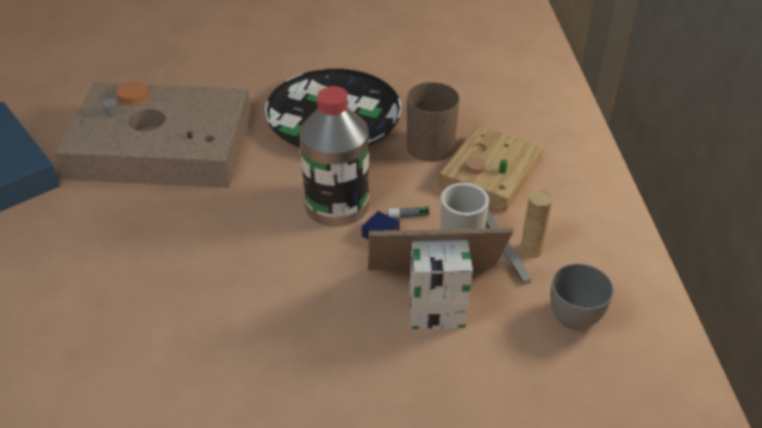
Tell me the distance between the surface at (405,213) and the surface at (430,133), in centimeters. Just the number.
10.4
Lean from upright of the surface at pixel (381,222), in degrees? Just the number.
90
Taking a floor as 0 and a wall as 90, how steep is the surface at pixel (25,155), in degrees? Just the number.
0
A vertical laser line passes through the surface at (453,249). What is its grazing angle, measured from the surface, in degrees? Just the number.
90
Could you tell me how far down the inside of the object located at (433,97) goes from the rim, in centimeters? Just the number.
6.9
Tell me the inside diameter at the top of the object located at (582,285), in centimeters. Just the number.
5.4
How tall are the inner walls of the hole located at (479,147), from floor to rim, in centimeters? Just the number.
0.4
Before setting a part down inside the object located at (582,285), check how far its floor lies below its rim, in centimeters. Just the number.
4.1
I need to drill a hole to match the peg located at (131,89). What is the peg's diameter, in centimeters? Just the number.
3.6
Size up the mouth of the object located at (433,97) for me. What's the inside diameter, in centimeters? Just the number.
5.7
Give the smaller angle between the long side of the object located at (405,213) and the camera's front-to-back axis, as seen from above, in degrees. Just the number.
84
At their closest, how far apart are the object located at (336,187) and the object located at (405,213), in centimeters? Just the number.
2.2
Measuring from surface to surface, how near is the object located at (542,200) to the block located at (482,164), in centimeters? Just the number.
4.8
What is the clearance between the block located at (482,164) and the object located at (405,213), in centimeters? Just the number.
4.1
